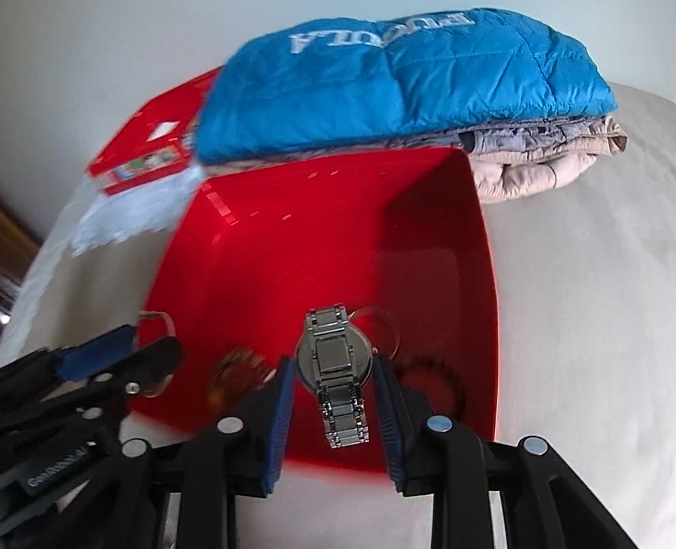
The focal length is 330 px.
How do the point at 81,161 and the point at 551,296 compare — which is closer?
the point at 551,296

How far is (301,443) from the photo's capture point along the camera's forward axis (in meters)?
0.208

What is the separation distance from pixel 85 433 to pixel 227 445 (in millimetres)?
53

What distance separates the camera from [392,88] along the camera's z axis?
268 millimetres

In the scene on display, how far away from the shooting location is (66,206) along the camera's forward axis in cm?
61.3

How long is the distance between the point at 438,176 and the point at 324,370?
20.5cm

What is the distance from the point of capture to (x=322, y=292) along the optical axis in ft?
0.899

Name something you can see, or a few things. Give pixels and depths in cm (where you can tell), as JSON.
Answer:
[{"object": "puffy blue quilted jacket", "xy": [402, 85], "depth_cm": 26.4}, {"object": "soft white sheet", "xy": [624, 317]}, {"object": "watch", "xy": [335, 370], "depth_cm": 11.5}]

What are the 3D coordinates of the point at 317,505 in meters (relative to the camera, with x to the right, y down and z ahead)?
(-0.013, 0.158, 0.181)

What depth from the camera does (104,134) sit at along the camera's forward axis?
63.0 cm

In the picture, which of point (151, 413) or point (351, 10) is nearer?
point (151, 413)

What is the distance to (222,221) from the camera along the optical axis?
1.080ft

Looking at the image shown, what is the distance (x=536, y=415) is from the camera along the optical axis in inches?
6.93

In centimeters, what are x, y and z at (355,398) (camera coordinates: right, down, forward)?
(0.7, 4.6, 11.5)

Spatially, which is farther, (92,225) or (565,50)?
(92,225)

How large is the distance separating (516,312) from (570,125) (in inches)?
8.34

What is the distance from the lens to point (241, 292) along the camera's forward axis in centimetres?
29.6

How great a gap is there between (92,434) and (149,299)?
0.180 metres
